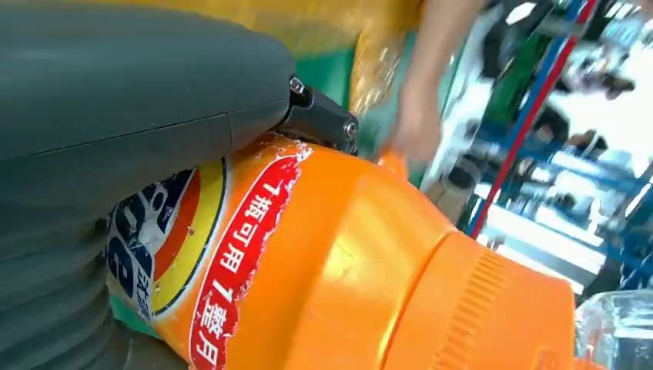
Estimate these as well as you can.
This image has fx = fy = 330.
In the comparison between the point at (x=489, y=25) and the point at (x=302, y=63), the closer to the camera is the point at (x=302, y=63).
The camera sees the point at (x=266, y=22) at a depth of 317 millimeters.
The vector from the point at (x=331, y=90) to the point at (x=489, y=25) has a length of 661 millimeters.
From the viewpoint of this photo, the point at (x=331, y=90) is 444 millimeters away.
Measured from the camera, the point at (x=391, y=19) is 474 millimeters away.
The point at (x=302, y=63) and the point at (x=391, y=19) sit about 183 millimeters from each other.
